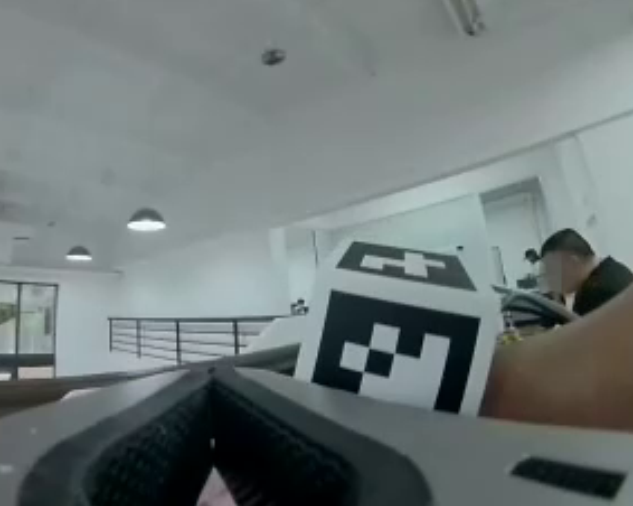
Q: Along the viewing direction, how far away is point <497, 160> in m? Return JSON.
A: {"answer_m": 3.07}
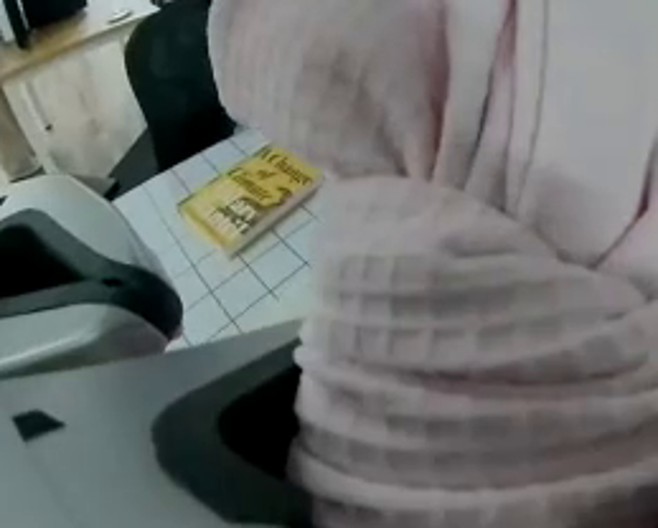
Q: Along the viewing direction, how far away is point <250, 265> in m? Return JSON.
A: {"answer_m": 0.66}
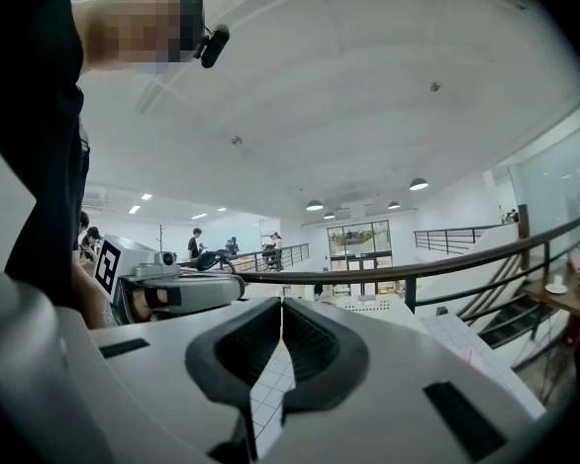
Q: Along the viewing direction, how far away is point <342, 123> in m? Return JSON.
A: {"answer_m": 2.67}
